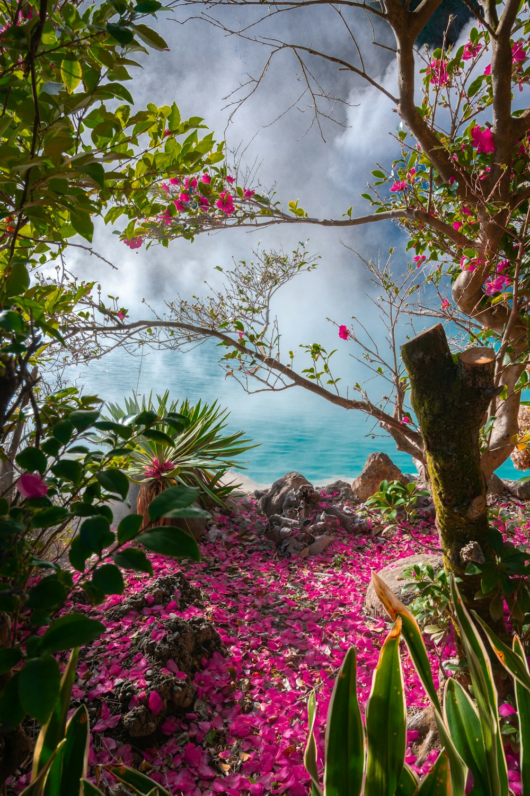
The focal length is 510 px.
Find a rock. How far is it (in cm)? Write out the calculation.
Position in the image: (159, 596)
Endpoints: (107, 612), (194, 587)
Apparent size = sqrt((194 - 107)**2 + (612 - 587)**2) = 91 px
Actual size ~ 39.0 cm
Distance from the camera = focal length * actual size / apparent size = 510 * 39.0 / 91 = 218.6 cm
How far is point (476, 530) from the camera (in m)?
1.517
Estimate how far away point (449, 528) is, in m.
1.542
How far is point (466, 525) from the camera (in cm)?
151.6
